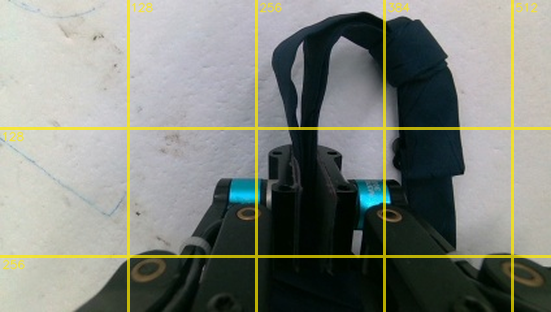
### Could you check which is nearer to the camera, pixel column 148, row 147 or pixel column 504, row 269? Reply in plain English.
Pixel column 504, row 269.

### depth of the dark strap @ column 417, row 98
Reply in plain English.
Roughly 10.2 cm from the viewpoint.

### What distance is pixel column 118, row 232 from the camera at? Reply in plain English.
I'd say 11.9 cm.

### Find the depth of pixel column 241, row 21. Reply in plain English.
About 11.4 cm from the camera.

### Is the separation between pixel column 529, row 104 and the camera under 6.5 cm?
no

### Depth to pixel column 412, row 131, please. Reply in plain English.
Approximately 10.1 cm.

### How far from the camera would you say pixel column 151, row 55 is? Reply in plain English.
The camera is 11.7 cm from pixel column 151, row 55.

